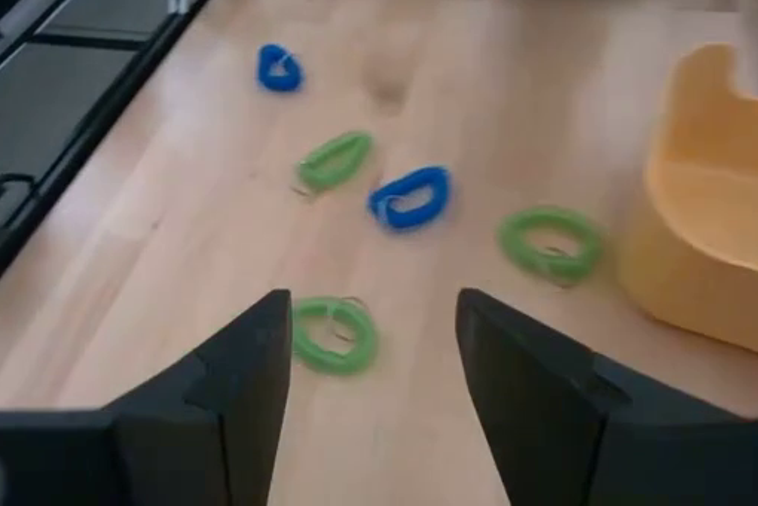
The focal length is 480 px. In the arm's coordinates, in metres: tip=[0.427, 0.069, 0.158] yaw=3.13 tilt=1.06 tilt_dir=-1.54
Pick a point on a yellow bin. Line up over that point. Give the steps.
Yellow bin: pixel (721, 139)
Going straight down, the gripper lands at: (374, 492)
Gap right in the picture ≈ 0.216 m
Gap up in the picture ≈ 0.171 m
Picture right, in the arm's axes = (cos(yaw), sin(yaw)) = (cos(3.13), sin(3.13)) = (-1.000, 0.012)
Picture up, in the arm's axes = (-sin(yaw), cos(yaw)) = (-0.012, -1.000)
Move = gap right × picture right + gap up × picture up = 0.216 × (-1.000, 0.012) + 0.171 × (-0.012, -1.000) = (-0.218, -0.168) m
New position = tip + move = (0.427, 0.069) + (-0.218, -0.168) = (0.209, -0.099) m
Distance to move = √((-0.218)² + (-0.168)²) = 0.275 m
Lined up before moving (within 0.02 m)? 0.275 ≥ 0.02, so no
